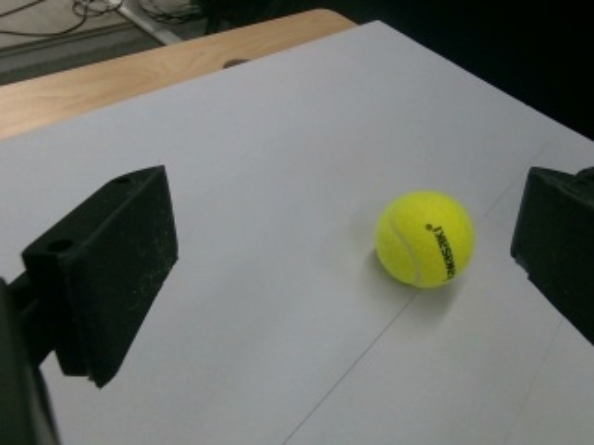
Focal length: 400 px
The range from the camera to pixel (130,327) is 8 centimeters.
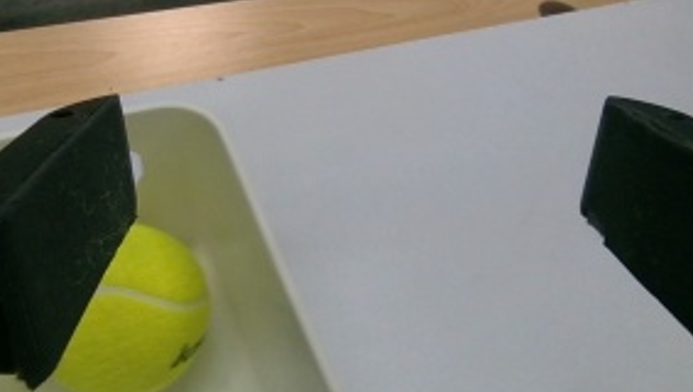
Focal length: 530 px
The range from the camera to pixel (351,194) is 31 centimeters.
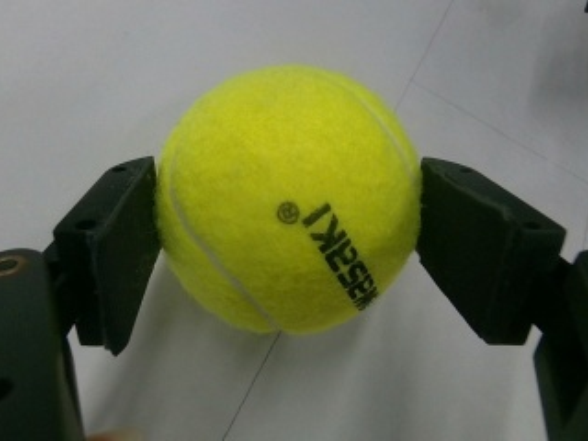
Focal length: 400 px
The range from the camera to pixel (460,179) is 9 centimeters.
